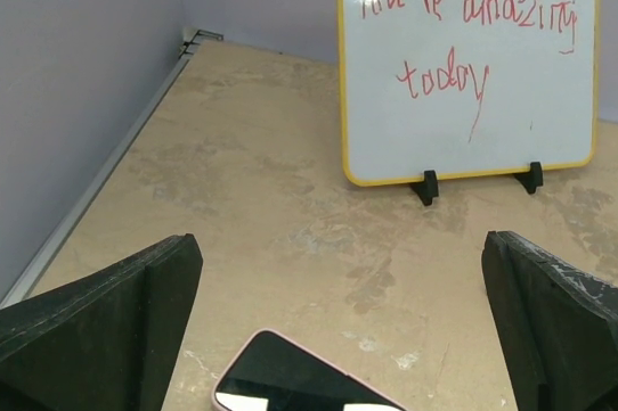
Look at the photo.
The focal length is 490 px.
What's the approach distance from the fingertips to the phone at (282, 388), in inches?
1.6 in
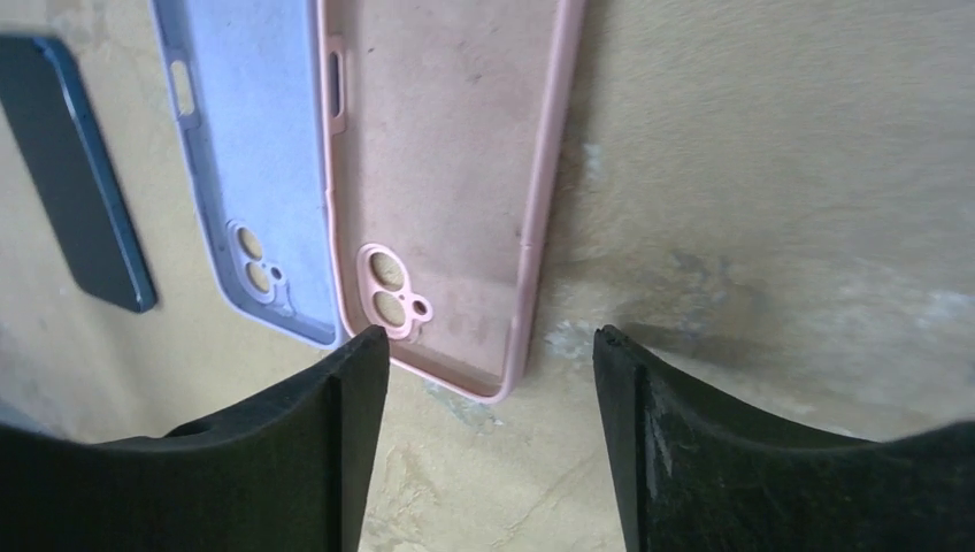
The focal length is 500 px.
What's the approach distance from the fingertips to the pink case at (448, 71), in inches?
2.2 in
